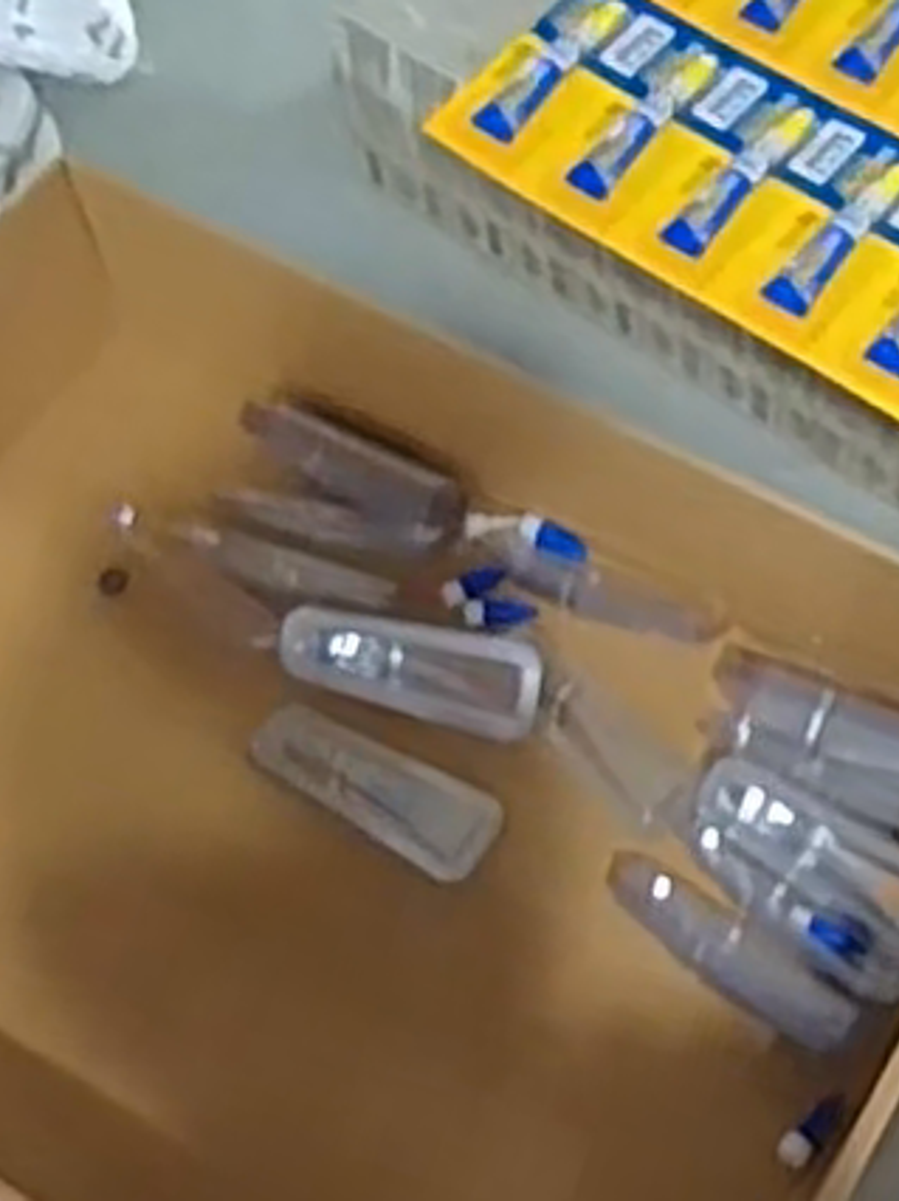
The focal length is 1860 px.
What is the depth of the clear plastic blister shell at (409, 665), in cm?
76.5
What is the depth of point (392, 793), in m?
0.75
